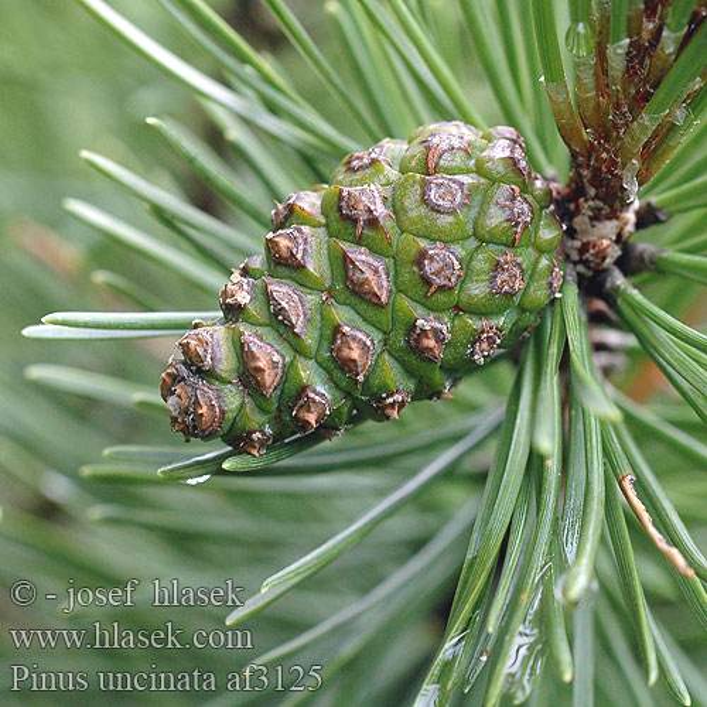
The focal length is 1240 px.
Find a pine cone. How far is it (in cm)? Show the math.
Pixel: (374, 291)
Opposite edges: (173, 427), (540, 178)
Size in pixels = sqrt((540 - 173)**2 + (427 - 178)**2) = 443 px
Physical size ~ 4.1 cm
Distance = focal length * physical size / size in pixels = 1240 * 4.1 / 443 = 11.5 cm
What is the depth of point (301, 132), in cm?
14.1
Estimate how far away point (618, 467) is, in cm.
11.6
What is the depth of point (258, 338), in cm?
11.2
